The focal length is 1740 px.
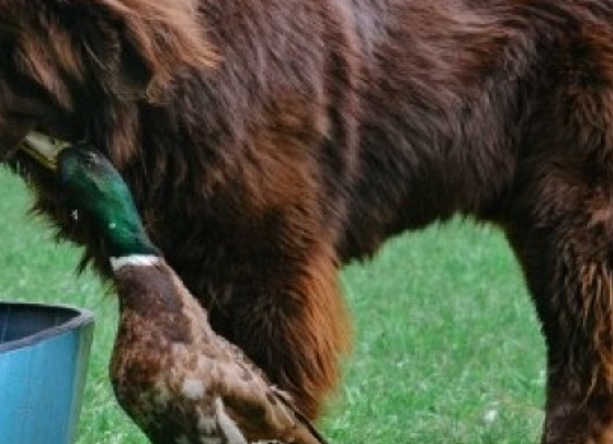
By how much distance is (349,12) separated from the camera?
5.04 metres

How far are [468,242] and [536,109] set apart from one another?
15.2 feet

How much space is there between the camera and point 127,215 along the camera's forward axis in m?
4.53

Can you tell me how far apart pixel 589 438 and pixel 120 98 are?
1824 mm

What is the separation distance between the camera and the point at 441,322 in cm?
778

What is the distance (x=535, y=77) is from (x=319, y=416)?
1.23 metres

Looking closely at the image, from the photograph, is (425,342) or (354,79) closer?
(354,79)

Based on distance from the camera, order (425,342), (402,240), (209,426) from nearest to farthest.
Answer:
(209,426) < (425,342) < (402,240)

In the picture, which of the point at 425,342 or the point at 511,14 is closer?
the point at 511,14

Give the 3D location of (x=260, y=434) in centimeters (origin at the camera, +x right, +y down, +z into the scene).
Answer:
(-12, 54, 447)

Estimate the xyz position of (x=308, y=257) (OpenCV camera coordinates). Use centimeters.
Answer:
(1, 10, 484)

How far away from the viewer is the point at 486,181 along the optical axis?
530 cm

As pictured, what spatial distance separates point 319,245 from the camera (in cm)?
488

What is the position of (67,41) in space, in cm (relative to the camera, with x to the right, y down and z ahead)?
(-62, -47, 451)

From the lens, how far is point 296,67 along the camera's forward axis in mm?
4853

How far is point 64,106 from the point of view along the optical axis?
462cm

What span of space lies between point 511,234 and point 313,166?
3.18 feet

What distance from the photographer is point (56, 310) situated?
5.04 m

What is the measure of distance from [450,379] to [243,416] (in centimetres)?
254

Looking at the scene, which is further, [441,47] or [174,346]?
[441,47]

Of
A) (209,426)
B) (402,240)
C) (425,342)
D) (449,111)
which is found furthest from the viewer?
(402,240)

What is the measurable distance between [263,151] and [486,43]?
34.7 inches

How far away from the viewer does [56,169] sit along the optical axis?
4.63 meters
